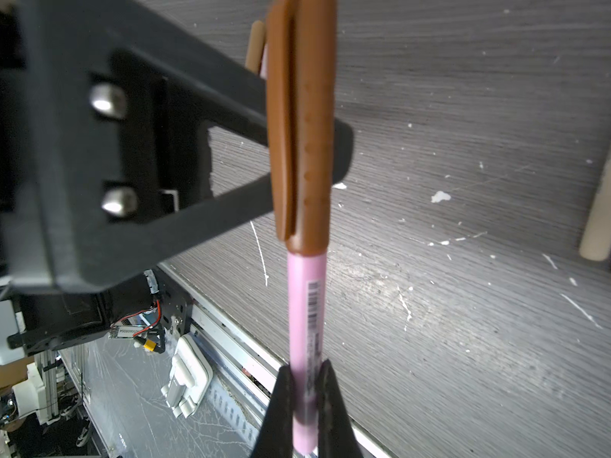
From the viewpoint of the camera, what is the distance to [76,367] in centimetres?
72.6

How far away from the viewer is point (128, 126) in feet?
0.217

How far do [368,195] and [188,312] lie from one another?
289mm

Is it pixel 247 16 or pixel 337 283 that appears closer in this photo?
pixel 337 283

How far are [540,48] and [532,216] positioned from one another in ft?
0.270

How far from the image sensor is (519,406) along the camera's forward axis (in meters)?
0.156

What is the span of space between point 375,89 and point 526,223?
12.4cm

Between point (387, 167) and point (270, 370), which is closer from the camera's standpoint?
point (387, 167)

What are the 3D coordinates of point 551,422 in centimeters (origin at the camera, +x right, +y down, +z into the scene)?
(14.3, 10.5, 14.8)

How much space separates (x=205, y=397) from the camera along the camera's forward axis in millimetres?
349

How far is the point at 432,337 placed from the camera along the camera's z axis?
180mm

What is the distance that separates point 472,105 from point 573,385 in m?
0.158

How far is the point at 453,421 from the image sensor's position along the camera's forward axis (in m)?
0.178

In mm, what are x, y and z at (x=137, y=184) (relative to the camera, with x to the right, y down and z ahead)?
(-45, -11, 70)

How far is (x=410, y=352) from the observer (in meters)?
0.190

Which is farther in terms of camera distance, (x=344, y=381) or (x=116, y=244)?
(x=344, y=381)

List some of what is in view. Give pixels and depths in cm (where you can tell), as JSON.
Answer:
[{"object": "tan cap", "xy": [254, 43], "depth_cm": 23.0}, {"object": "pen cap", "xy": [303, 131]}, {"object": "pink pen", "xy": [306, 302], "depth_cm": 8.1}]

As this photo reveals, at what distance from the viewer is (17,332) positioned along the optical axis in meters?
0.257
